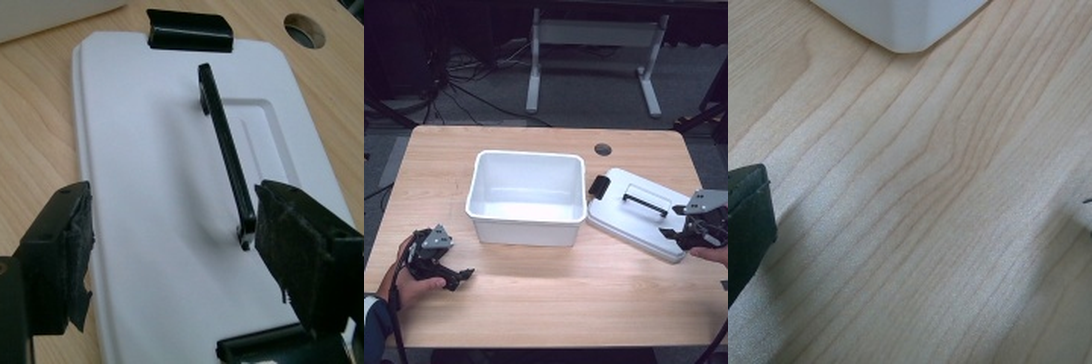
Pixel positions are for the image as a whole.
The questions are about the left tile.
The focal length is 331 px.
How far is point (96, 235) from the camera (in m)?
0.18
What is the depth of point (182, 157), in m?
0.21
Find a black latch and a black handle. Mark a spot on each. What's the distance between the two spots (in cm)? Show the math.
Black latch: pixel (190, 29), depth ≈ 25.1 cm
Black handle: pixel (225, 155), depth ≈ 17.9 cm
Offset across the image ≈ 10.3 cm
Depth offset = 25.1 − 17.9 = 7.2 cm
Distance = √(offset across the image² + depth offset²) = √(10.3² + 7.2²) = 12.6 cm
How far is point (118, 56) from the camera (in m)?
0.23
